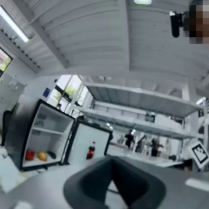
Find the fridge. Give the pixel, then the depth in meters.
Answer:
(39,133), 0.648 meters

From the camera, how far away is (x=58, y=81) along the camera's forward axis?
4.588 m

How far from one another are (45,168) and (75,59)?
2661 millimetres

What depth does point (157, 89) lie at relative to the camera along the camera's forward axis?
3280 millimetres

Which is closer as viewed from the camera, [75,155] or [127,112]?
[75,155]

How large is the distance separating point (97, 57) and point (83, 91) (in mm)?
4867

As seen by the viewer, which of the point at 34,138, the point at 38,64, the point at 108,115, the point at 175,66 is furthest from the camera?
the point at 38,64

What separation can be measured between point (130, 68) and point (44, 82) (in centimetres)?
396.9

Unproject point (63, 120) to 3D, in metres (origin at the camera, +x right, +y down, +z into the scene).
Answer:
(-0.405, 0.156, 0.798)

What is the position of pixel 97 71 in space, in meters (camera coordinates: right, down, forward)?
(-0.186, -0.880, 2.243)

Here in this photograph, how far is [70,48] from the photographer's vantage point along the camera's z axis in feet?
6.593

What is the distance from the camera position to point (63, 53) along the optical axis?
2.242 meters

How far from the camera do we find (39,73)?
10.658 ft

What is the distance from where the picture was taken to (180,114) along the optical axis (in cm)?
120.3

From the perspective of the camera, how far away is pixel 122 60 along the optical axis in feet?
6.404

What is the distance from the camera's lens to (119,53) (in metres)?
1.794

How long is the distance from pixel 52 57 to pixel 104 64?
181.1cm

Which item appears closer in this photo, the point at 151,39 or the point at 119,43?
the point at 151,39
